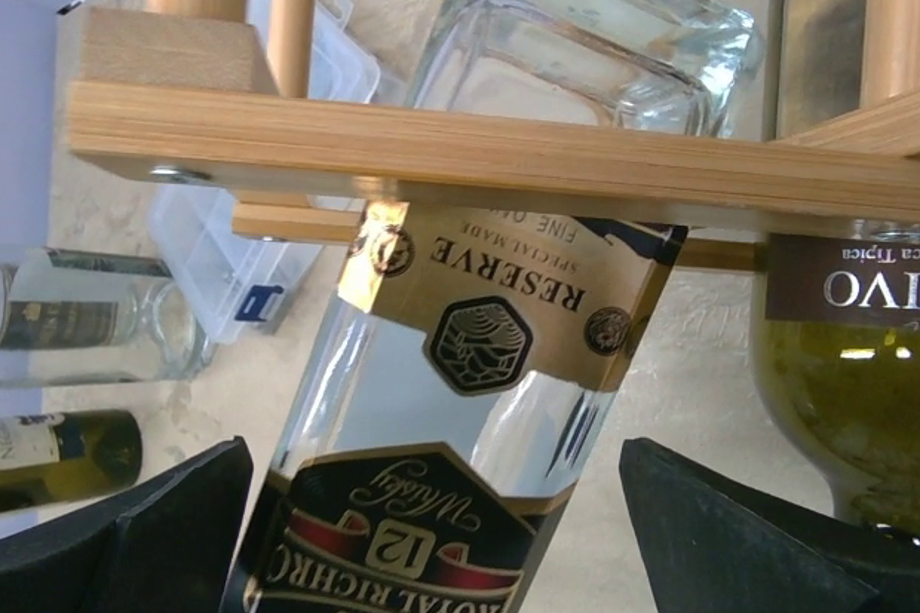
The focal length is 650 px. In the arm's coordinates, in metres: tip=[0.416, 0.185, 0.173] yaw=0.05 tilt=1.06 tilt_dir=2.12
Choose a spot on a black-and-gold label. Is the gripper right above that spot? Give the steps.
Black-and-gold label: at (392, 555)
Where the gripper would land: (434, 455)
Error right in the picture ≈ 0.004 m
Error up in the picture ≈ -0.017 m
Picture right, in the arm's axes = (cos(yaw), sin(yaw)) = (cos(0.05), sin(0.05)) = (0.999, 0.050)
Picture up, in the arm's axes = (-sin(yaw), cos(yaw)) = (-0.050, 0.999)
Move = error right × picture right + error up × picture up = 0.004 × (0.999, 0.050) + (-0.017) × (-0.050, 0.999) = (0.005, -0.017) m
Target = tip + move = (0.416, 0.185) + (0.005, -0.017) = (0.421, 0.168) m
Length of the move = √(0.005² + (-0.017)²) = 0.018 m
Lined up (within 0.02 m)? 0.018 < 0.02, so yes
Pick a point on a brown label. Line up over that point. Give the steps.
Brown label: at (523, 288)
Where the gripper would land: (434, 455)
Error right in the picture ≈ 0.034 m
Error up in the picture ≈ 0.033 m
Picture right, in the arm's axes = (cos(yaw), sin(yaw)) = (cos(0.05), sin(0.05)) = (0.999, 0.050)
Picture up, in the arm's axes = (-sin(yaw), cos(yaw)) = (-0.050, 0.999)
Move = error right × picture right + error up × picture up = 0.034 × (0.999, 0.050) + 0.033 × (-0.050, 0.999) = (0.032, 0.035) m
Target = tip + move = (0.416, 0.185) + (0.032, 0.035) = (0.448, 0.220) m
Length of the move = √(0.032² + 0.035²) = 0.047 m
Already lined up (within 0.02 m)? 0.047 ≥ 0.02, so no
